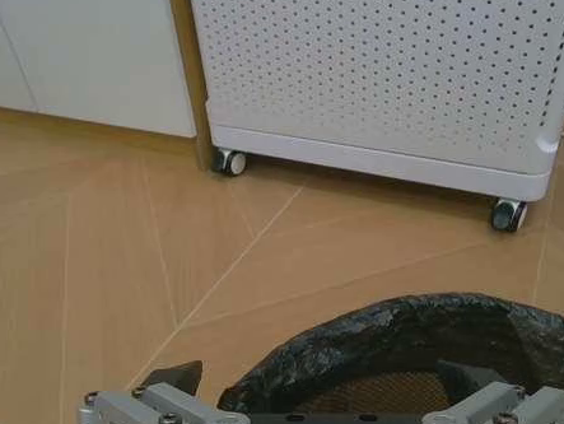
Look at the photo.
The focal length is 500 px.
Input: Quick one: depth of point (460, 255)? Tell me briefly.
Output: In this image, the depth of point (460, 255) is roughly 71.3cm.
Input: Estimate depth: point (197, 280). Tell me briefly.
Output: The image puts point (197, 280) at a depth of 70.9cm.
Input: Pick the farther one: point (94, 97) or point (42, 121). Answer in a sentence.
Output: When point (94, 97) and point (42, 121) are compared by camera distance, the farther is point (42, 121).
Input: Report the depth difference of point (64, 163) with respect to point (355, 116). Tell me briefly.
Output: Relative to point (355, 116), point (64, 163) is further back by 28.7cm.
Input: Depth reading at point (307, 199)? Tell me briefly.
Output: Point (307, 199) appears at a camera distance of 85.0cm.
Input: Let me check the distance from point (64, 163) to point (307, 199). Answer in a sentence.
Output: The actual distance between point (64, 163) and point (307, 199) is close to 52.1cm.
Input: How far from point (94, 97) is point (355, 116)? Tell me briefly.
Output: Going straight from point (355, 116) to point (94, 97) covers 50.6cm.
